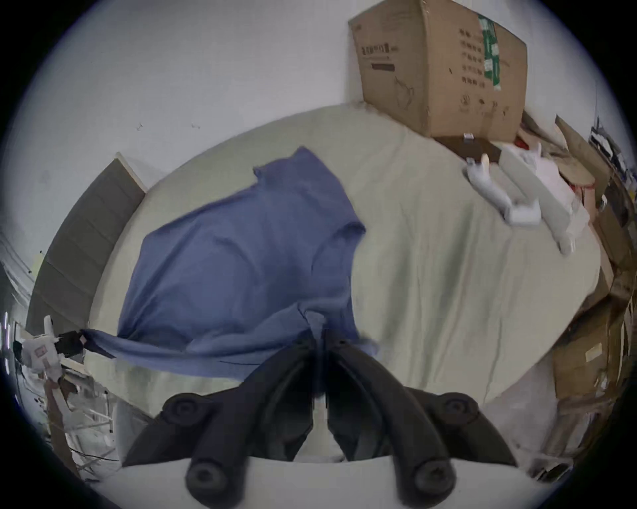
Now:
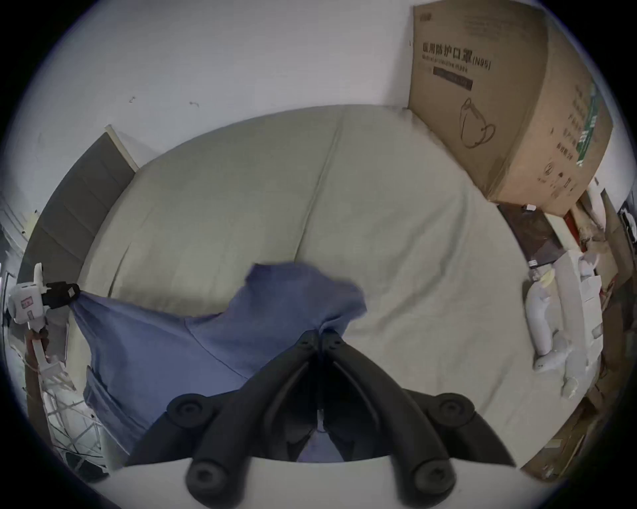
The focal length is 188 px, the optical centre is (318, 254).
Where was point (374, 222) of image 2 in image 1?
[340, 159]
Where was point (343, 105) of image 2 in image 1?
[313, 109]
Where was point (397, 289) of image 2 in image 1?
[360, 181]
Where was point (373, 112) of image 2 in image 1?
[336, 109]
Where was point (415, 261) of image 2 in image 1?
[369, 169]
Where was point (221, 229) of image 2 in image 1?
[242, 186]
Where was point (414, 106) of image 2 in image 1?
[367, 97]
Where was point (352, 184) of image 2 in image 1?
[324, 147]
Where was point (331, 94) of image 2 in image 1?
[302, 103]
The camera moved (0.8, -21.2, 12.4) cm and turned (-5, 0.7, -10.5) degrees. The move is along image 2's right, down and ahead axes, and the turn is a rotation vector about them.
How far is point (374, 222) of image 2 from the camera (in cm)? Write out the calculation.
Same point in image 1: (340, 159)
Lens distortion: too large to triangulate
Depth by eye ≈ 28.8 cm
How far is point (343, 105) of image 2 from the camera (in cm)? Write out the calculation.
Same point in image 1: (313, 109)
Lens distortion: too large to triangulate
Depth by eye ≈ 60.5 cm
